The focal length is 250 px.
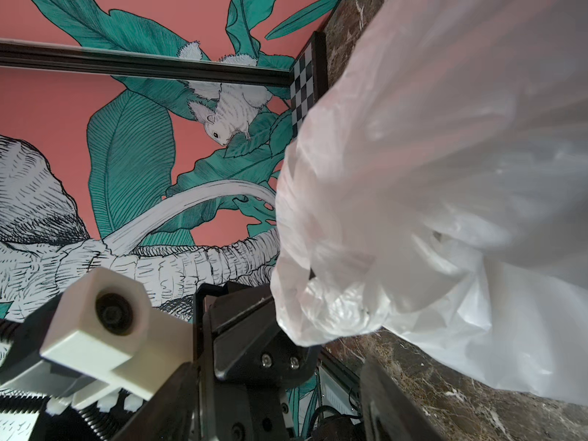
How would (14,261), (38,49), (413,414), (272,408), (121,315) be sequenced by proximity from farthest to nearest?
(38,49)
(14,261)
(272,408)
(121,315)
(413,414)

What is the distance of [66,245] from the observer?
20.31 inches

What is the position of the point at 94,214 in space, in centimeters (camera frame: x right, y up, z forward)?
(-46.3, 1.2, 54.2)

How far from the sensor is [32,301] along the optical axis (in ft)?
1.587

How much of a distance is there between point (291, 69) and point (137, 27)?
1.166ft

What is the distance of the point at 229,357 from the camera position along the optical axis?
12.3cm

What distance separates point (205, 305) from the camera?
168 mm

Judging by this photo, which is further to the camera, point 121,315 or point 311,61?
point 311,61

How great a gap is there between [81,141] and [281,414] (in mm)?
698

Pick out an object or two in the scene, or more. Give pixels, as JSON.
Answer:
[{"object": "bag", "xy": [329, 305]}]

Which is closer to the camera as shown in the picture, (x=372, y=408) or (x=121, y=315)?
(x=372, y=408)

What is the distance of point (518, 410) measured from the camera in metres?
0.270

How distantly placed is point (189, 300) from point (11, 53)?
64.5 cm

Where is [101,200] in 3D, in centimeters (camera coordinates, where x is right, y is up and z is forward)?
(-45.2, 4.4, 55.1)

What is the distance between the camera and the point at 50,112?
53.4cm

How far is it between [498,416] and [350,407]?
0.359m

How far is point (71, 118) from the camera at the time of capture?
1.797 ft

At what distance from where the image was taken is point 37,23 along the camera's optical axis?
47.7 cm
